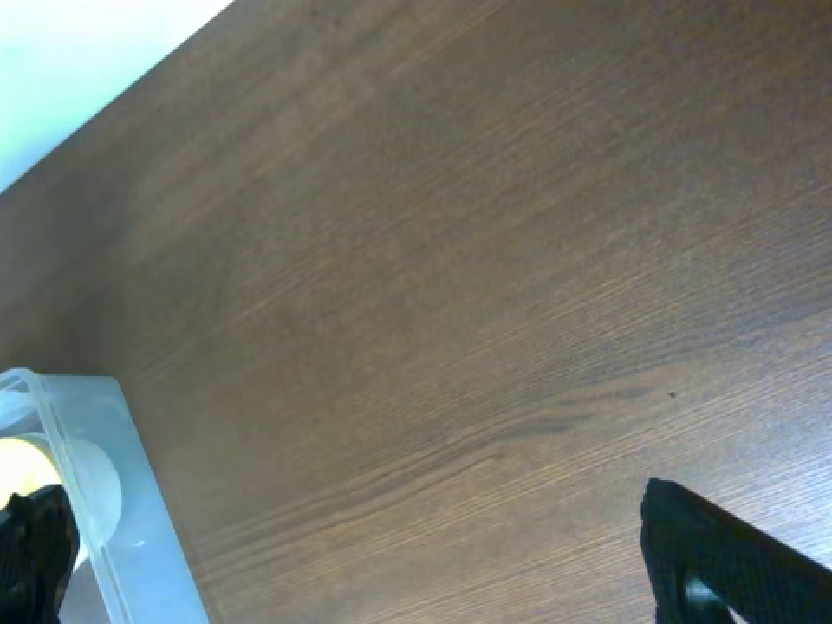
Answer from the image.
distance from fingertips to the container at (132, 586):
37.9 cm
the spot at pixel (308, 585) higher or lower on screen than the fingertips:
lower
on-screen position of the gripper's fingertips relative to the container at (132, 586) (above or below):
above
